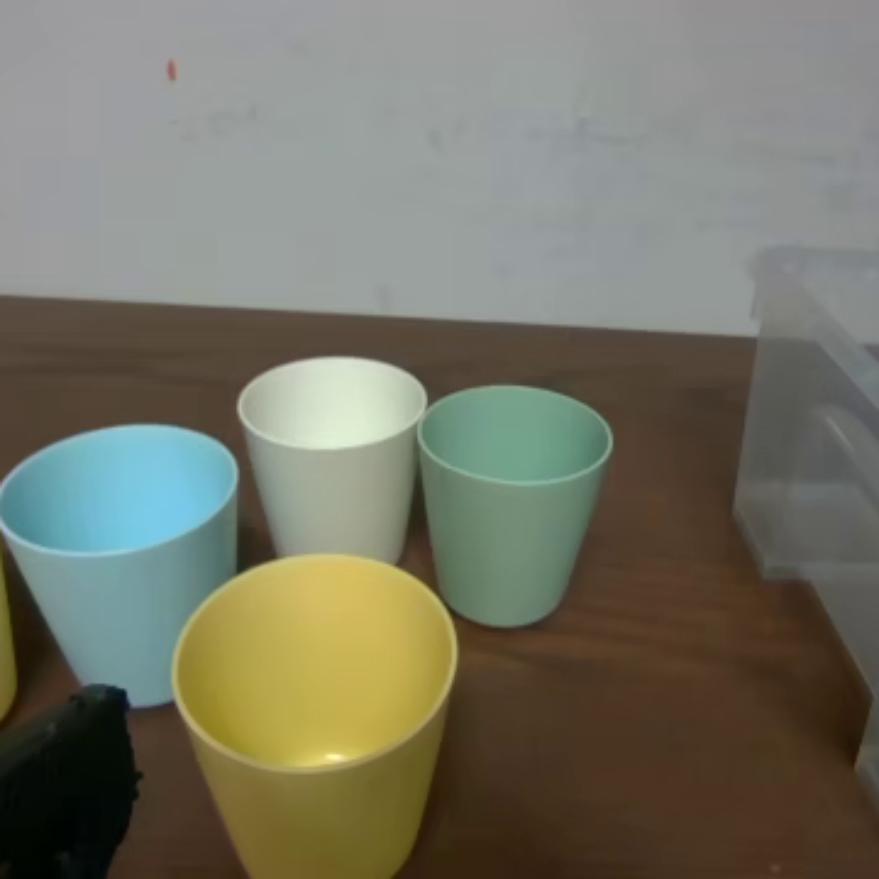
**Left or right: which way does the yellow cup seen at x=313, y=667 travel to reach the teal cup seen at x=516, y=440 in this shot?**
Right

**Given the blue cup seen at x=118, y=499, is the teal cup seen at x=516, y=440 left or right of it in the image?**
Right

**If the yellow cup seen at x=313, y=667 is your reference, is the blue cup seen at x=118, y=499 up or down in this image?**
Up

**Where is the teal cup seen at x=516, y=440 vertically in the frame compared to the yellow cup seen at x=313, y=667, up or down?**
Up

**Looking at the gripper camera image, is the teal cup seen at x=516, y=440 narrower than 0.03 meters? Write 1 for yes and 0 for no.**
0

